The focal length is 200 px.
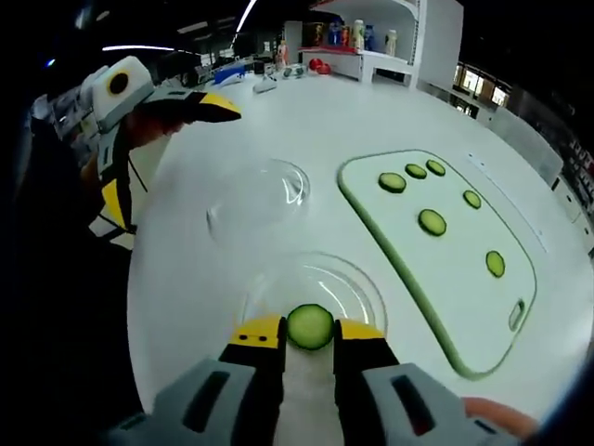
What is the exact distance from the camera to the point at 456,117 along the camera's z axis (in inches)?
20.26

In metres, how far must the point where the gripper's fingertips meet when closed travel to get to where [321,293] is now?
0.014

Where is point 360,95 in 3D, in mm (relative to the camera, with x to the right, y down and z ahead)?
(170, -416, 518)

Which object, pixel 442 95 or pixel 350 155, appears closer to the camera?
pixel 350 155

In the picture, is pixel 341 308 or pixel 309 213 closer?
pixel 341 308

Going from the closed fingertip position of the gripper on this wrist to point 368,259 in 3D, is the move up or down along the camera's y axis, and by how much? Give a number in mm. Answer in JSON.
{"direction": "up", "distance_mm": 25}

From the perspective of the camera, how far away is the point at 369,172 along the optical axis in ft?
0.741

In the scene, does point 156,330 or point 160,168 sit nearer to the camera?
point 156,330

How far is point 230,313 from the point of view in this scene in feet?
0.426

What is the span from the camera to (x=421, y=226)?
172 millimetres

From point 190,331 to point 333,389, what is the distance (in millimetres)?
115

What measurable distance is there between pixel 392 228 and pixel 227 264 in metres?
0.152

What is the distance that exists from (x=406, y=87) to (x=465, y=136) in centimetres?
65.0

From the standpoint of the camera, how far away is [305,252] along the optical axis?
6.49 inches

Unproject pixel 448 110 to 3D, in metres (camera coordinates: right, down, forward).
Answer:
(0.619, -0.500, 0.583)

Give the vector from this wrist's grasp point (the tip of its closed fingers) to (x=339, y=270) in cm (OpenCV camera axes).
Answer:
(1.4, -1.7, 2.6)

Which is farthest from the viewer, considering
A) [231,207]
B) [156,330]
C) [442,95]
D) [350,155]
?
[442,95]

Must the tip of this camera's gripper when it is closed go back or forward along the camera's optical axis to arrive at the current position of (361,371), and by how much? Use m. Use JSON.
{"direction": "back", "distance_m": 0.070}

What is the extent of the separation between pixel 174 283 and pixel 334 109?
453 millimetres

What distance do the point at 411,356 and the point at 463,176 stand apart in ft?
0.958

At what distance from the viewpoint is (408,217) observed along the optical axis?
0.586 feet

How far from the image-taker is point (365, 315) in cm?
12.9

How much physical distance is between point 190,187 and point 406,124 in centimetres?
44.3

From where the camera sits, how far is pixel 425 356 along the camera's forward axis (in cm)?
10.3

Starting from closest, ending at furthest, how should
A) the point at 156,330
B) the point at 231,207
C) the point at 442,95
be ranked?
the point at 156,330, the point at 231,207, the point at 442,95

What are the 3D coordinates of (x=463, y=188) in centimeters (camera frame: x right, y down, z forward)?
(22.7, -5.2, 21.5)

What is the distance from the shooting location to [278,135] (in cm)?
30.7
